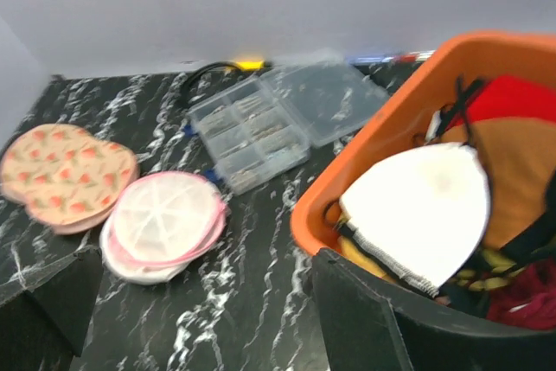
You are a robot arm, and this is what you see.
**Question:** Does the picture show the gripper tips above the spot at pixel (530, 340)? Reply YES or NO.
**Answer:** YES

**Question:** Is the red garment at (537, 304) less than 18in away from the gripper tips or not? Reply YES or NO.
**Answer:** YES

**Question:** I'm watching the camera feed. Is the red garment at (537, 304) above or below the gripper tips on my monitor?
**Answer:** below

